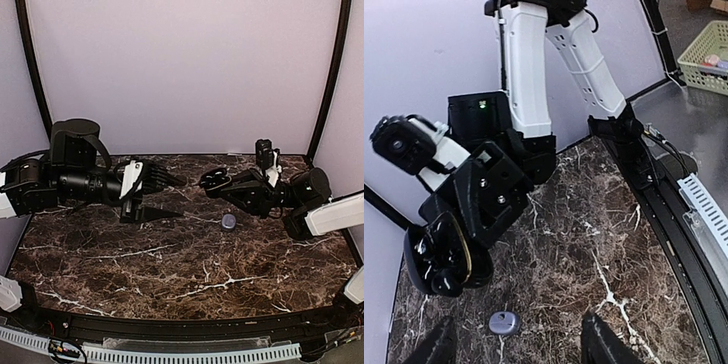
To grasp the black charging case @ <444, 259>, the jaws have to slide left.
The forward offset of the black charging case @ <444, 259> from the gripper's fingertips along the gripper's axis is 5.8cm.
